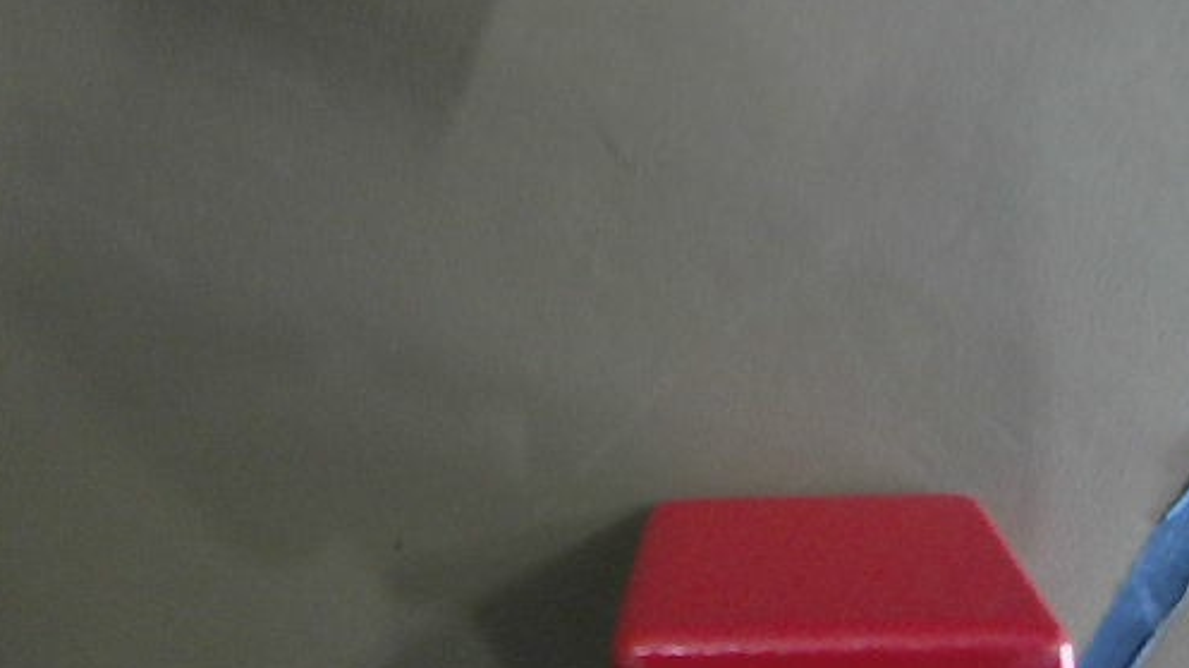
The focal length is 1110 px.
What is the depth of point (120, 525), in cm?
16.5
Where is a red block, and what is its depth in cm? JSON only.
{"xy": [814, 645], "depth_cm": 11.9}
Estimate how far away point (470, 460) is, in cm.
16.5
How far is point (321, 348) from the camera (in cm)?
16.4
